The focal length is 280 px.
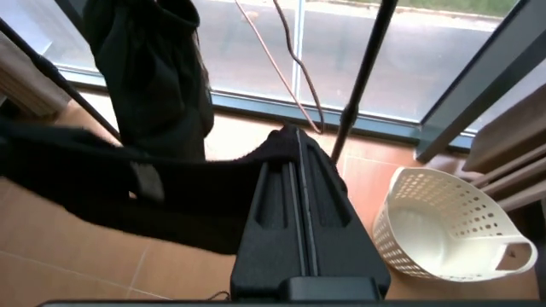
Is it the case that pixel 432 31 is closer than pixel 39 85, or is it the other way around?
pixel 432 31

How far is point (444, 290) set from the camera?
1073 millimetres

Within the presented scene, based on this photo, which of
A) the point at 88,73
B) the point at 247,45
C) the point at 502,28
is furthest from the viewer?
the point at 88,73

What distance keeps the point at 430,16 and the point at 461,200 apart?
2.171 ft

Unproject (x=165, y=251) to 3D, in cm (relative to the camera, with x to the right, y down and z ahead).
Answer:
(-46.4, 41.9, 119.3)

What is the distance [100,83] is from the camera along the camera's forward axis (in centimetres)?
158.8

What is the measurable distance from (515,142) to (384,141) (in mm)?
482

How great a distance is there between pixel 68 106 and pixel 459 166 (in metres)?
2.12

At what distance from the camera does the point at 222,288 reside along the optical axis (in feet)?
3.63

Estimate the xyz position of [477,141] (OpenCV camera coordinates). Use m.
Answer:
(0.833, -0.053, 1.104)

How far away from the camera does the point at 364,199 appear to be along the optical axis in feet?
3.92

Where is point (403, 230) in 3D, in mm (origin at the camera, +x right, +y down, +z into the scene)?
(551, 318, 1150)

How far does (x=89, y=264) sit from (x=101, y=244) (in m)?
0.09

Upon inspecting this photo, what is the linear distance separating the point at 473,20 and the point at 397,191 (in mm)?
612

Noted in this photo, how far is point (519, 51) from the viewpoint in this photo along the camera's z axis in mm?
741

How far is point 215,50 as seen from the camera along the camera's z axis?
1165mm

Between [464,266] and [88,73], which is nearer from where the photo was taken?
[464,266]

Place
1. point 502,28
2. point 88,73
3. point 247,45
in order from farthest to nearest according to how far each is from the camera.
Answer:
point 88,73 → point 247,45 → point 502,28

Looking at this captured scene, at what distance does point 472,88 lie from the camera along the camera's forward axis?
3.034 feet

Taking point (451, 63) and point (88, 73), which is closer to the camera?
point (451, 63)

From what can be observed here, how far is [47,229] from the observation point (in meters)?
1.25

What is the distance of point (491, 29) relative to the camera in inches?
32.94

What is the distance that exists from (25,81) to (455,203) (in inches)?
76.83
